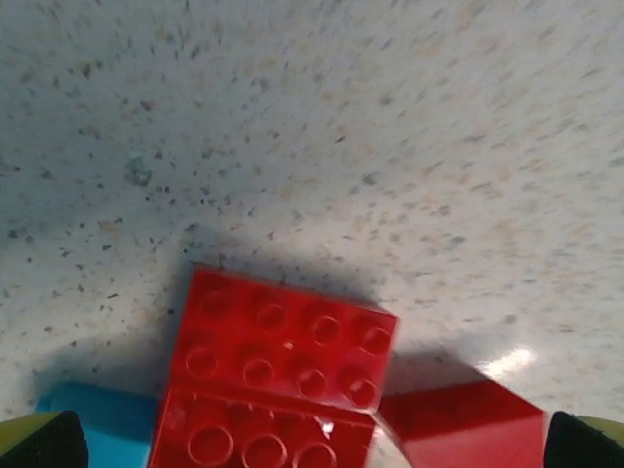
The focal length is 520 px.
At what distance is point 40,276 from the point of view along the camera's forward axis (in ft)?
0.50

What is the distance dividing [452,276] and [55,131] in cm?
13.5

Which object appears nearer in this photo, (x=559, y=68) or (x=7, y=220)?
(x=7, y=220)

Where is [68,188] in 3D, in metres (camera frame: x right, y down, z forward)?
(-0.072, -0.013, 0.152)

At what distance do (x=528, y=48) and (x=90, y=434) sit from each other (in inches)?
7.20

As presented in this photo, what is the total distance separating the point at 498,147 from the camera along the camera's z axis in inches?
7.13

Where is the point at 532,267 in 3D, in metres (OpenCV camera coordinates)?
(0.080, 0.012, 0.188)

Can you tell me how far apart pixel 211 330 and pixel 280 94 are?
75 millimetres

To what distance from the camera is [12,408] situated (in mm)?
153

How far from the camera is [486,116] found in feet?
0.59

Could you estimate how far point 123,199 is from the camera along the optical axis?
15.6 centimetres

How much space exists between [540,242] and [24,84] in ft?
0.58

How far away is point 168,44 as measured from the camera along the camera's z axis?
15.5cm

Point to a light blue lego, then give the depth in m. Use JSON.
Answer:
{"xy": [108, 464], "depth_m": 0.133}

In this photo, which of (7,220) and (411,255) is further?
(411,255)

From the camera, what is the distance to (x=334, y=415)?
0.15 metres

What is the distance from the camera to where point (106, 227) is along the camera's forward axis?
0.15 m
